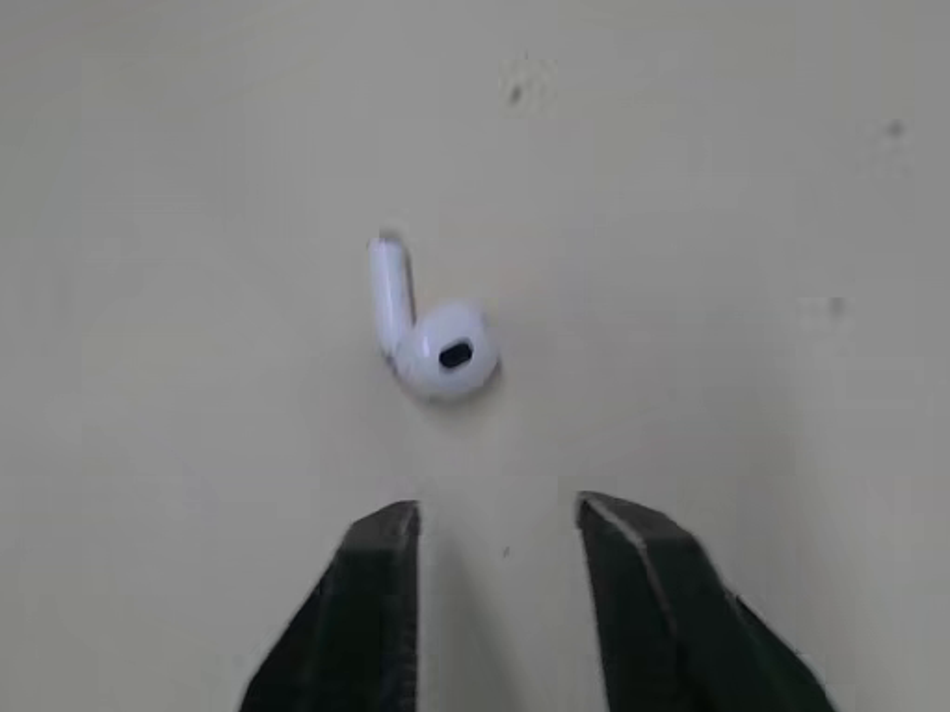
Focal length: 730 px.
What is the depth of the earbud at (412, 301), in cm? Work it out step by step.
True span ≈ 3.3 cm
Endpoints: (375, 239), (469, 395)
Span in the image = √((469 − 375)² + (395 − 239)²) = 182 px
Depth = focal length × true span ÷ span in the image = 730 × 3.3 ÷ 182 = 13.2 cm
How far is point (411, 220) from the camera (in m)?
0.13
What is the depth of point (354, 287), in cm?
12.9
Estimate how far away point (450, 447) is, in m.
0.13
